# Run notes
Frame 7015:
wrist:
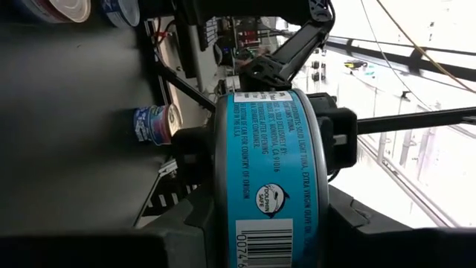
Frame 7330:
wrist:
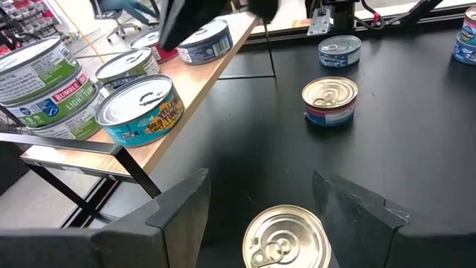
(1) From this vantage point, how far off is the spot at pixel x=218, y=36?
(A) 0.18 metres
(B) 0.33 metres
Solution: B
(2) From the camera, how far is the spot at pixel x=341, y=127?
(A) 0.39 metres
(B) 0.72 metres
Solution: A
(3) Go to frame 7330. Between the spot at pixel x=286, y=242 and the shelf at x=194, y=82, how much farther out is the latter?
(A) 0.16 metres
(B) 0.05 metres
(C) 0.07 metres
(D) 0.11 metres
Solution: C
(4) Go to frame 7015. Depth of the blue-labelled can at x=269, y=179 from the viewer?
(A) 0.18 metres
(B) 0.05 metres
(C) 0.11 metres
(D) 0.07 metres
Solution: D
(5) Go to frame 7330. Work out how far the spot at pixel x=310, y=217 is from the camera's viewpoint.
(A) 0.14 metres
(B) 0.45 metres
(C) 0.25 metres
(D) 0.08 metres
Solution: C
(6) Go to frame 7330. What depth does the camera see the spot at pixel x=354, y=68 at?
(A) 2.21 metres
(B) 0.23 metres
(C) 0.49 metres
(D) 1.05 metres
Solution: C
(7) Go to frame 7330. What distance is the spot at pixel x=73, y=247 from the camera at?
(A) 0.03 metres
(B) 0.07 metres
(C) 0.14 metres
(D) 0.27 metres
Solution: A
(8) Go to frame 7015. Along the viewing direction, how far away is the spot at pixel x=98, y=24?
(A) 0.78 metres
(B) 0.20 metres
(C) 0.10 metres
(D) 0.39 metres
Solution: D
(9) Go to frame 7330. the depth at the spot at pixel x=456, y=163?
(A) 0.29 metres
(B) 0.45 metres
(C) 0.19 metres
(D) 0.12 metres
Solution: A
